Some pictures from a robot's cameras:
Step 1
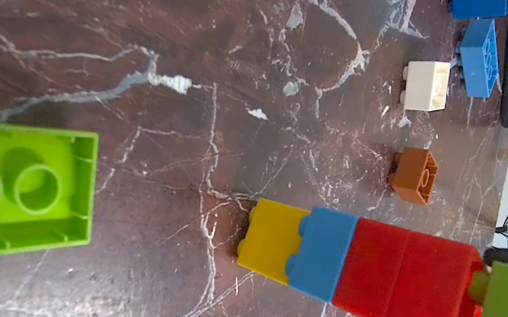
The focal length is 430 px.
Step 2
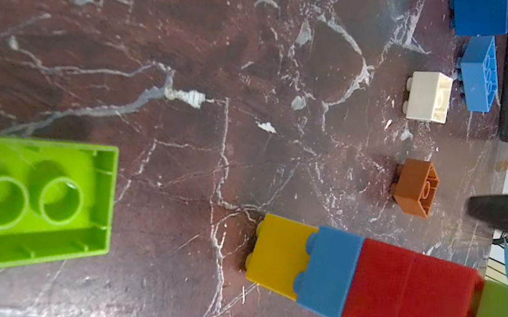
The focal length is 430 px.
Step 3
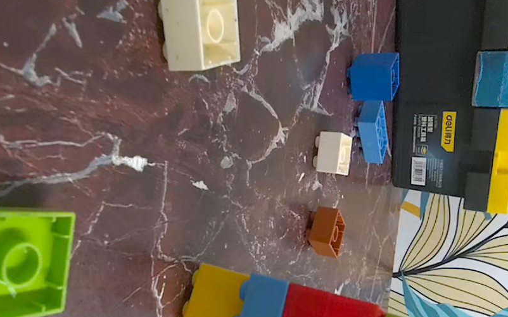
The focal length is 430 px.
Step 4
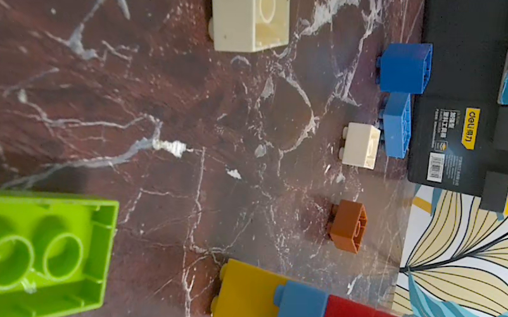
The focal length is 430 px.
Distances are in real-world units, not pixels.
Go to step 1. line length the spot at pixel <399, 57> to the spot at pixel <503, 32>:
29.6 cm
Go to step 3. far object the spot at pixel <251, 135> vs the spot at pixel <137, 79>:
the spot at pixel <251, 135>
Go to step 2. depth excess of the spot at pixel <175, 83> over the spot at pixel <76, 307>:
2.2 cm
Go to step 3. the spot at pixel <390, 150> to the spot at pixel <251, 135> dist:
43.5 cm
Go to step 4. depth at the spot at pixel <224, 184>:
20.9 cm
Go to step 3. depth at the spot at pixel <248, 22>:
25.9 cm
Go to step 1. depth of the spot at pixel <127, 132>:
14.8 cm
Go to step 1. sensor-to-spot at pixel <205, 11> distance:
16.9 cm
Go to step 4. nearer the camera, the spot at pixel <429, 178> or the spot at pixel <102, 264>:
the spot at pixel <102, 264>
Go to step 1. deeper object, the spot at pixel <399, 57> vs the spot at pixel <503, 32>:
the spot at pixel <503, 32>
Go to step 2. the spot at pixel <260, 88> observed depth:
20.1 cm
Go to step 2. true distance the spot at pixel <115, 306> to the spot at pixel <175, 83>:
8.1 cm
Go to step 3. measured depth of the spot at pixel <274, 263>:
32.1 cm
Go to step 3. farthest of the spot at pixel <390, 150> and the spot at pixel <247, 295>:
the spot at pixel <390, 150>
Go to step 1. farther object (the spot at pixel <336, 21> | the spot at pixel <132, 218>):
the spot at pixel <336, 21>
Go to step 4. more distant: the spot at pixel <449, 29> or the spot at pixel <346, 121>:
the spot at pixel <449, 29>
